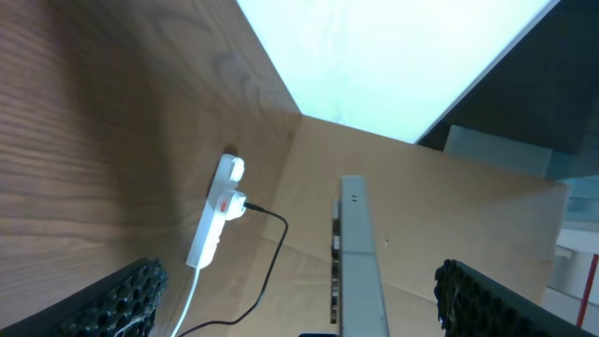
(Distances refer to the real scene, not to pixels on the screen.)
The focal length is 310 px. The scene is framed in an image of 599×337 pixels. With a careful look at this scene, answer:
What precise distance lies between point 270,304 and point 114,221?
675 millimetres

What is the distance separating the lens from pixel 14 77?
20.5cm

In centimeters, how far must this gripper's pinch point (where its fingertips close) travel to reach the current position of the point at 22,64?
24.6

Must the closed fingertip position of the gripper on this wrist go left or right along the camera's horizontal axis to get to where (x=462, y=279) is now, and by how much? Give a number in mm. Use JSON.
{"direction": "right", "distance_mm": 48}

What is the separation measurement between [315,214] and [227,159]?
44.8cm

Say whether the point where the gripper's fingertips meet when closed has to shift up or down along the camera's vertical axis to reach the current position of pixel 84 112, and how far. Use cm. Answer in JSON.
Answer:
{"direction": "up", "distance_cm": 8.3}

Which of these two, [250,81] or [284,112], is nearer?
[250,81]

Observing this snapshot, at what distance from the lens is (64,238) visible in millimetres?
281

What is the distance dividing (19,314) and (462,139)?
0.97 m

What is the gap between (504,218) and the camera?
31.96 inches

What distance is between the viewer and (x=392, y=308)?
841 mm

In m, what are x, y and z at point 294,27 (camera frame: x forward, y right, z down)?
(0.458, -0.012, -0.213)

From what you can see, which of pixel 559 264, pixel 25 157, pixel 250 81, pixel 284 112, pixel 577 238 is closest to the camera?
pixel 25 157

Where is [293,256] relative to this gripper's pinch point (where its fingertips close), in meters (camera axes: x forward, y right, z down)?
(0.818, -0.025, 0.230)

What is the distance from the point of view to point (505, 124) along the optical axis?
2.556 feet

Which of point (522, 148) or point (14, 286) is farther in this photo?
point (522, 148)

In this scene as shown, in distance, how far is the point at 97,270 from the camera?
0.33 metres

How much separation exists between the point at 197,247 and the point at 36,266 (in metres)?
0.27

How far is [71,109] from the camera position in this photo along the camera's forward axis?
0.25 m

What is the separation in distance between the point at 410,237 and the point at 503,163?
0.34m

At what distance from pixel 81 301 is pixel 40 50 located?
0.764ft

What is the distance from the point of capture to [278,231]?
933 millimetres

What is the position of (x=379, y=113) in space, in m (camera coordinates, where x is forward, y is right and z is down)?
(0.729, 0.185, -0.132)

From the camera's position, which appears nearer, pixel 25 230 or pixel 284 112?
pixel 25 230

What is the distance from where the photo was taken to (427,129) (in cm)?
72.8

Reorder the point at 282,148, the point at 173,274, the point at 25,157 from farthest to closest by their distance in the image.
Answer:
the point at 282,148 → the point at 173,274 → the point at 25,157

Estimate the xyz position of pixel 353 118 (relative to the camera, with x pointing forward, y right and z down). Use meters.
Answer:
(0.840, 0.141, -0.139)
